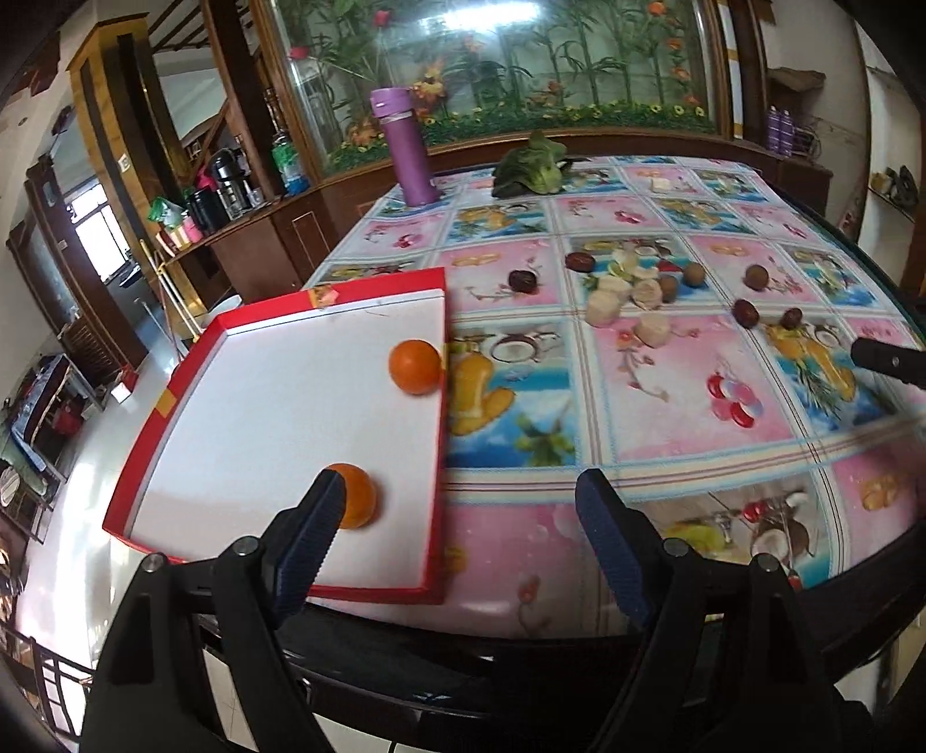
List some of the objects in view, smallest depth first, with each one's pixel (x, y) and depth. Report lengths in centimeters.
1. orange fruit: [361, 499], 15.9 cm
2. orange fruit: [415, 366], 21.0 cm
3. red and white tray: [274, 393], 25.5 cm
4. purple bottle: [393, 109], 43.2 cm
5. green leafy vegetable: [535, 167], 44.4 cm
6. green plastic bottle: [286, 158], 114.5 cm
7. silver black thermos: [233, 193], 132.7 cm

